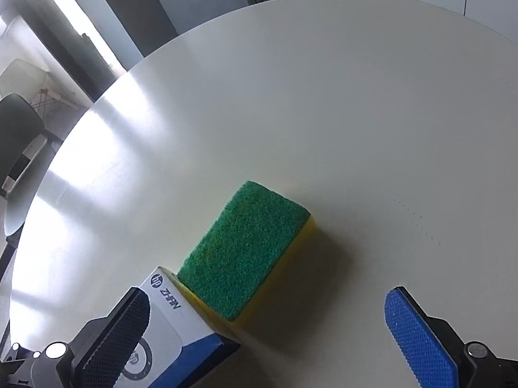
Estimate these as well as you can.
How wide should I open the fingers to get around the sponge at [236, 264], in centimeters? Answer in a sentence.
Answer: The sponge at [236, 264] is roughly 5.7 centimeters across.
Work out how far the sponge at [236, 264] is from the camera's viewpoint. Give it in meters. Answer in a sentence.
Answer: Along the camera's viewing axis, the sponge at [236, 264] is 0.190 meters out.
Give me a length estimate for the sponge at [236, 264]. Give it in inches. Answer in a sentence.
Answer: Lengthwise, the sponge at [236, 264] comes in at around 3.6 inches.
